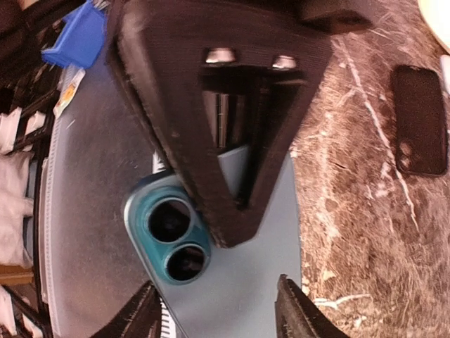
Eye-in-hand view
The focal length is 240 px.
(1) Does the phone at pixel (422, 142) lie closer than 0.2 metres to the tips of the claw?
Solution: no
